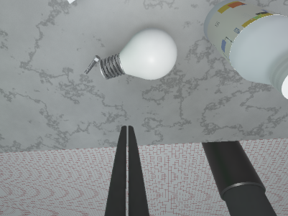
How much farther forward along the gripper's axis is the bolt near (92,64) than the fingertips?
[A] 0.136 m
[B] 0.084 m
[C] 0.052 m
[A] 0.136 m

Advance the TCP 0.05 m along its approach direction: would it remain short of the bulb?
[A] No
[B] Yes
[B] Yes

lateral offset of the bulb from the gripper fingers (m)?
0.016 m to the right.

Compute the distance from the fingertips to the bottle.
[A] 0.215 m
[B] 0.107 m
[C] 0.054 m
[B] 0.107 m

